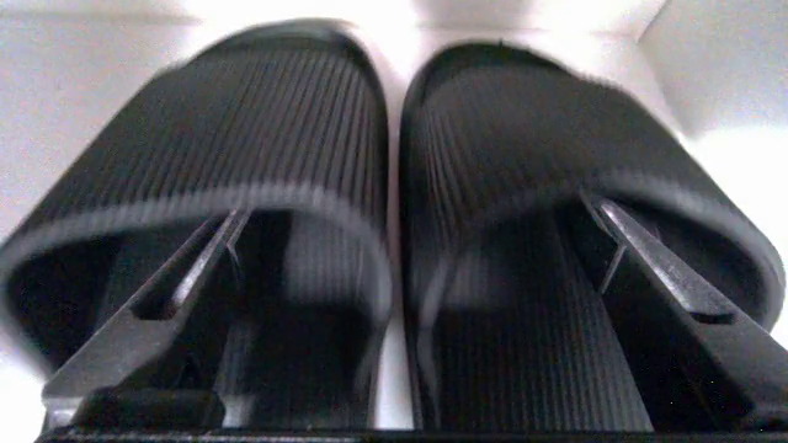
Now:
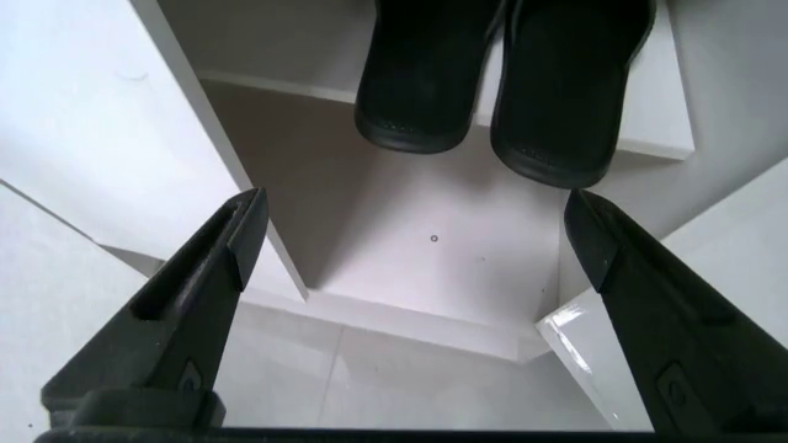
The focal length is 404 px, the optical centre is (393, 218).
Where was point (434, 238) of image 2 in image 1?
out of view
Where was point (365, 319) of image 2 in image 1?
out of view
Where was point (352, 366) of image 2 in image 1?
out of view
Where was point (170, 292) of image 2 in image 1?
on the gripper
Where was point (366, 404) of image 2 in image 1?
out of view
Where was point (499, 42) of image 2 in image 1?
[381, 347]
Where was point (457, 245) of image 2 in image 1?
out of view
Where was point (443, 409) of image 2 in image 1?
out of view
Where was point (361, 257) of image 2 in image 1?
out of view
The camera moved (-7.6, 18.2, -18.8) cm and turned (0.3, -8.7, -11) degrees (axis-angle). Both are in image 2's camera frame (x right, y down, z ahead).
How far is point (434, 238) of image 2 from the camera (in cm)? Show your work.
Match in image 1: out of view, so can't triangulate
Depth by eye ≈ 50.8 cm
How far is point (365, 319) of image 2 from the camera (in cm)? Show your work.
Match in image 1: out of view, so can't triangulate
Depth by eye ≈ 61.0 cm
